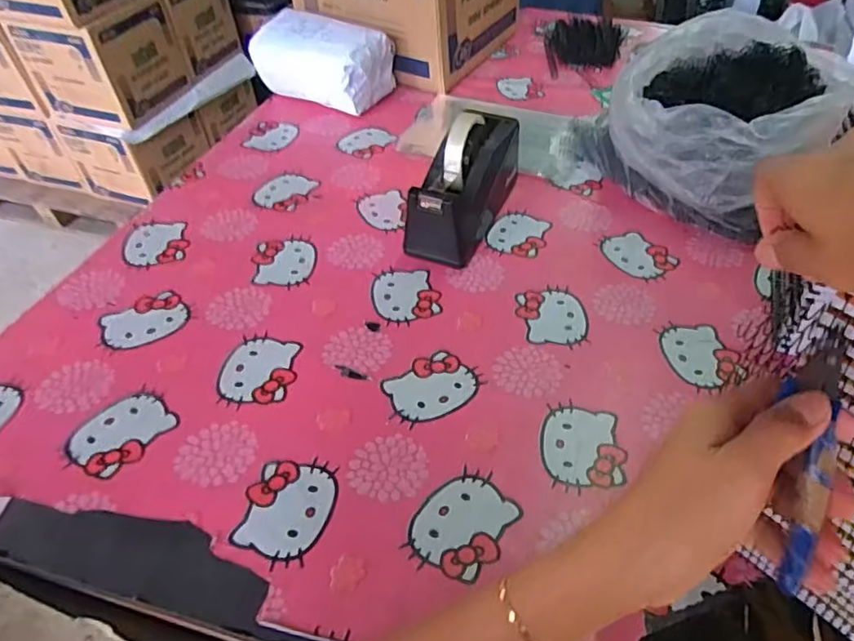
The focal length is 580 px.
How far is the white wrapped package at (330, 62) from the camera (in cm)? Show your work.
Opposite edges: (249, 41), (395, 81)
True size ≈ 23.5 cm
Apparent size = sqrt((395 - 249)^2 + (81 - 41)^2) = 151 px
Depth = focal length * true size / apparent size = 580 * 23.5 / 151 = 90.3 cm
